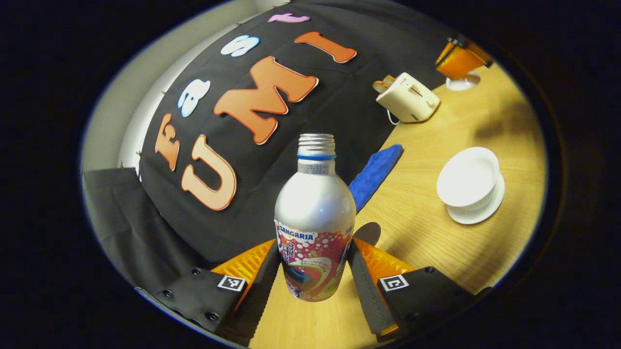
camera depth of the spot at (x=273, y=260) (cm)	10.6
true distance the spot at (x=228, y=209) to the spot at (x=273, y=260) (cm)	55.4
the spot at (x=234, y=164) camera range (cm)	53.6
